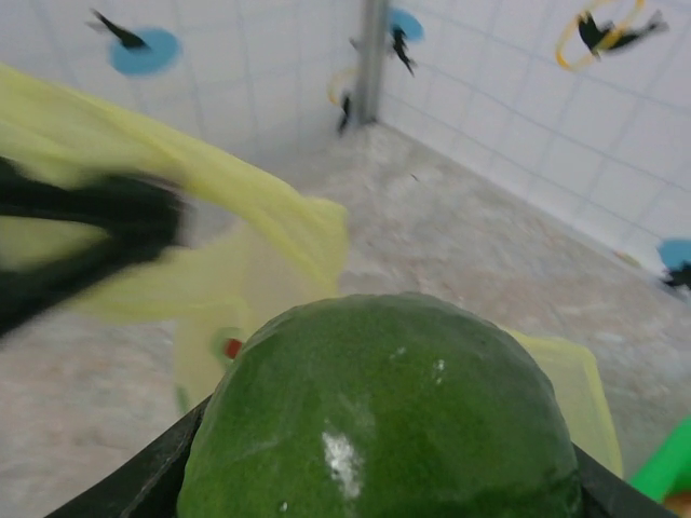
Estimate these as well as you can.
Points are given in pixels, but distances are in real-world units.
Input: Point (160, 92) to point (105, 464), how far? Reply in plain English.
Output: The estimated distance from point (105, 464) to point (160, 92) is 16.7 inches.
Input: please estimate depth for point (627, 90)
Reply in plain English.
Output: From where the picture was taken, point (627, 90) is about 19.5 inches away.
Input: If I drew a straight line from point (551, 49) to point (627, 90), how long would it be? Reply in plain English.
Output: In the real scene, point (551, 49) and point (627, 90) are separated by 4.2 inches, point to point.
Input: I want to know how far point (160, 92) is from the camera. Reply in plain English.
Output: In this image, the depth of point (160, 92) is roughly 20.8 inches.
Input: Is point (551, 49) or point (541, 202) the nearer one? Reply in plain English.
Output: Between point (551, 49) and point (541, 202), the one closer to the camera is point (551, 49).
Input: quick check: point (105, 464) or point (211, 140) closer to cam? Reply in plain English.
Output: Looking at point (105, 464) and point (211, 140), the camera sits closer to point (105, 464).
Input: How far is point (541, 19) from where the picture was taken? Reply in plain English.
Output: Point (541, 19) lies at roughly 20.7 inches from the camera.
